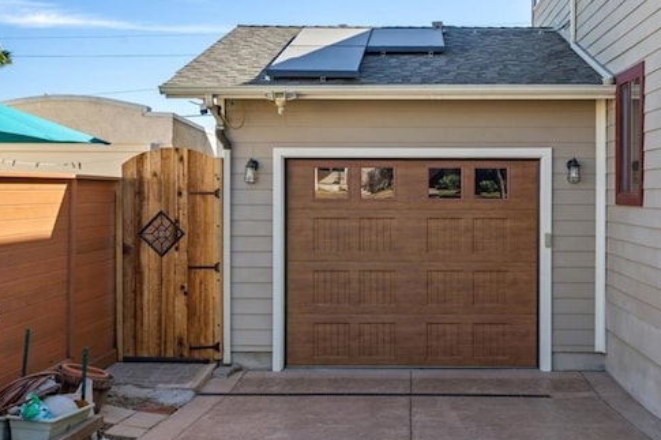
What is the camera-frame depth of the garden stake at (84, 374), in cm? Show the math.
Edges: (85, 347), (82, 400)
True size across the view ≈ 35.2 cm
Size in pixels = √((85 − 82)² + (400 − 347)²) = 53 px
Focal length ≈ 610 px
Depth = focal length × true size ÷ size in pixels = 610 × 35.2 ÷ 53 = 405.1 cm
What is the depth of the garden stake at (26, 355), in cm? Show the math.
Edges: (28, 328), (23, 377)
True size across the view ≈ 32.8 cm
Size in pixels = √((28 − 23)² + (377 − 328)²) = 49 px
Depth = focal length × true size ÷ size in pixels = 610 × 32.8 ÷ 49 = 408.3 cm
